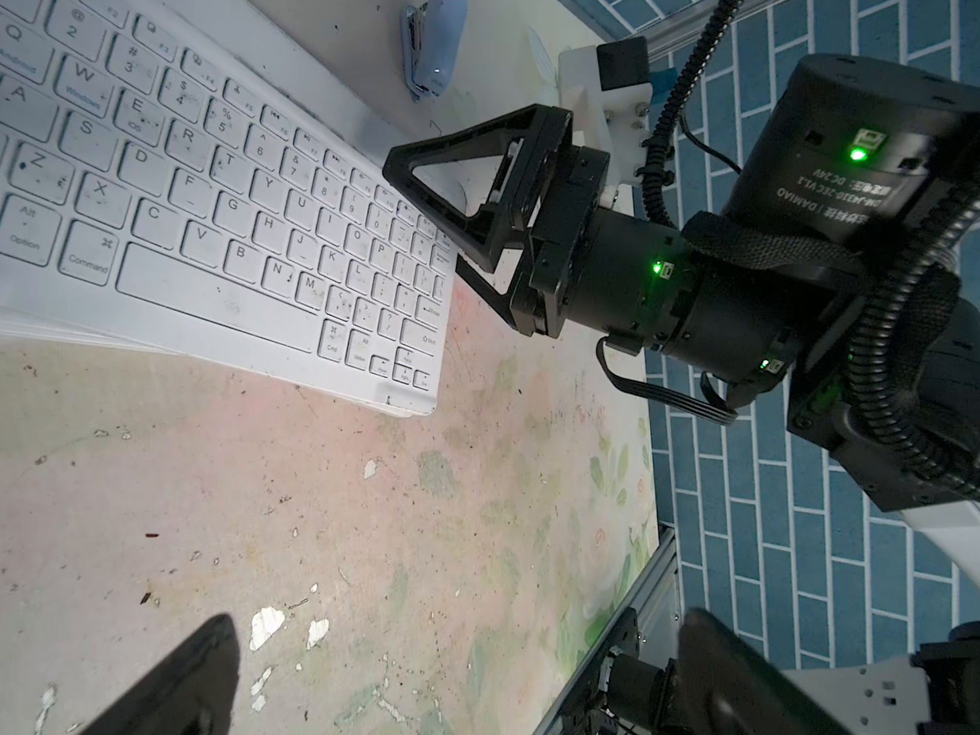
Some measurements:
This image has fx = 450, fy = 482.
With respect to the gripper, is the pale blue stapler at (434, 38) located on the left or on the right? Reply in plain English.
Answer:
The pale blue stapler at (434, 38) is positioned to the gripper's left.
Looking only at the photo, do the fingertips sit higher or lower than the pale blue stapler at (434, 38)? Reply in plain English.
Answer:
The fingertips are lower in the photo.
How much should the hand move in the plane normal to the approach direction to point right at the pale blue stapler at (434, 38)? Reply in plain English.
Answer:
In the end effector's frame, pointing the fingers straight at the pale blue stapler at (434, 38) calls for a shift of 0.7 in to the left and 5.3 in up.
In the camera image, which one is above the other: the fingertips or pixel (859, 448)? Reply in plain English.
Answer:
In the camera image, pixel (859, 448) is above the fingertips.
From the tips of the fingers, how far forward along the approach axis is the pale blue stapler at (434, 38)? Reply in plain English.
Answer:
To be level with the pale blue stapler at (434, 38), the gripper must still advance 12.0 in.
